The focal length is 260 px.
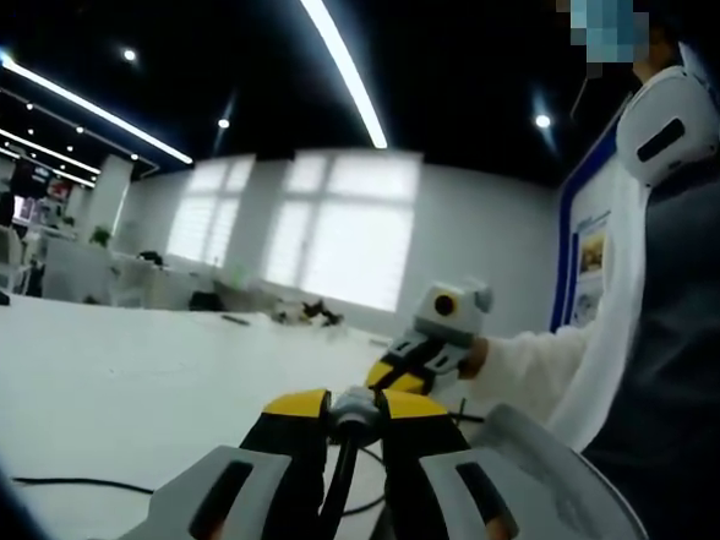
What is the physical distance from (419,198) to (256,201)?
206.9 cm

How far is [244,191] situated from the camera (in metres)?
3.24

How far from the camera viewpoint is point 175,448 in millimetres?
258

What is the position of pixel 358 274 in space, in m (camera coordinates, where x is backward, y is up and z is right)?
(-2.727, -0.051, -0.019)

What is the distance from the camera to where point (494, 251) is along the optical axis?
238.9 centimetres

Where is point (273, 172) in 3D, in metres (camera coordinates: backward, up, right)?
(-3.171, 1.317, -1.145)

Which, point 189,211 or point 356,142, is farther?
point 189,211

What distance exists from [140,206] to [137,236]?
748 millimetres

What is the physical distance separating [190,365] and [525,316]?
8.898 feet

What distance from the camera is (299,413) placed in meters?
0.08

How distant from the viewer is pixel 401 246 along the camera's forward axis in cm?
265.3

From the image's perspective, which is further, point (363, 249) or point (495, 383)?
point (363, 249)

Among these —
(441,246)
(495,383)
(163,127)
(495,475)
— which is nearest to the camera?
(495,475)

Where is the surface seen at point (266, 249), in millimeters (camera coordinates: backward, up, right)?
(-3028, 258, -1142)

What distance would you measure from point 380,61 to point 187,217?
11.681 feet

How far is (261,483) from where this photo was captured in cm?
4.4

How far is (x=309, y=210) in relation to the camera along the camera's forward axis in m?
2.96

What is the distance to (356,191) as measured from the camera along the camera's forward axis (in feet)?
9.34

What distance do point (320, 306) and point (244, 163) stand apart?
2.68 meters

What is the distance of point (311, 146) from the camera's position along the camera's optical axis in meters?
3.07

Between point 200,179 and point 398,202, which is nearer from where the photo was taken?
point 398,202

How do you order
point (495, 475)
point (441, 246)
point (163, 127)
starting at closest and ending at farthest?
point (495, 475), point (441, 246), point (163, 127)

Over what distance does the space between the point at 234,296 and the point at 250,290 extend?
0.745ft
